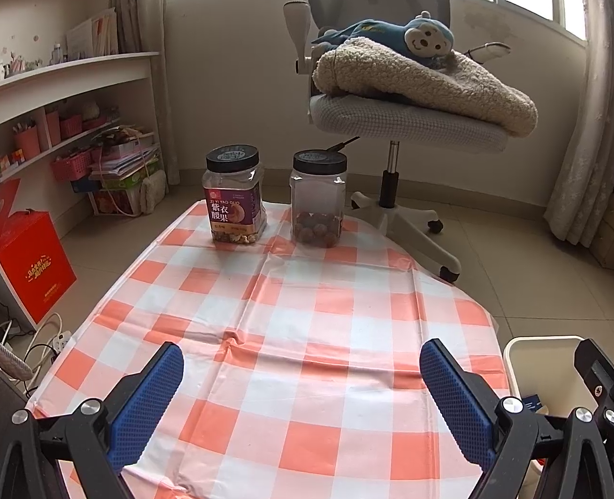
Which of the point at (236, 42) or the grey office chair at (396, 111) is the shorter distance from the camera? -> grey office chair at (396, 111)
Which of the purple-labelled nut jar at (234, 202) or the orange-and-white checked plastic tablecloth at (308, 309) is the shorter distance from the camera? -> orange-and-white checked plastic tablecloth
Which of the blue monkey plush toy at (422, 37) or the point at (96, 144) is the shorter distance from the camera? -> blue monkey plush toy at (422, 37)
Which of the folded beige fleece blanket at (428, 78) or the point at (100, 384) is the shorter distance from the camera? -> point at (100, 384)
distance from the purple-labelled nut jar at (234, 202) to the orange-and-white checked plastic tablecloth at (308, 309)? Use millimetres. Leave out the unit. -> 226
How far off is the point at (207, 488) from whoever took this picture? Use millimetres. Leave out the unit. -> 202
